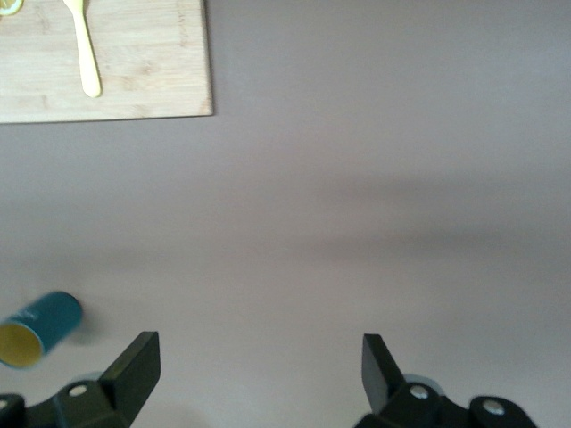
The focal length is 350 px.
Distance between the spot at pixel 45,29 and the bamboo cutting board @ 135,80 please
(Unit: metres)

Looks like 0.140 metres.

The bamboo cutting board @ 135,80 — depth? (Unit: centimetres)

That's 48.2 centimetres.

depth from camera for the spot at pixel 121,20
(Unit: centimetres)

It's roughly 46.3 centimetres from the lens.

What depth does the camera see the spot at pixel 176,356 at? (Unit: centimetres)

It's roughly 60.2 centimetres from the lens.

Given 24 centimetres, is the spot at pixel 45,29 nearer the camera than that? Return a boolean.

false

